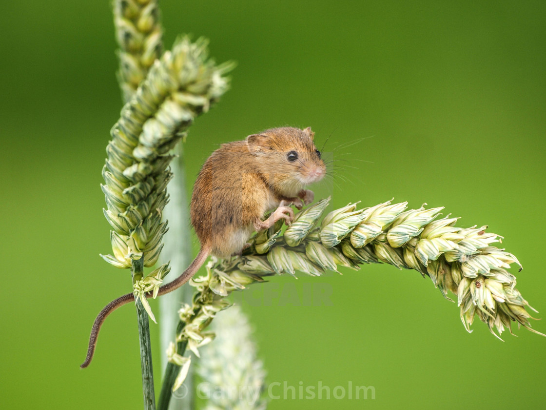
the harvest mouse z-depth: 12.9 cm
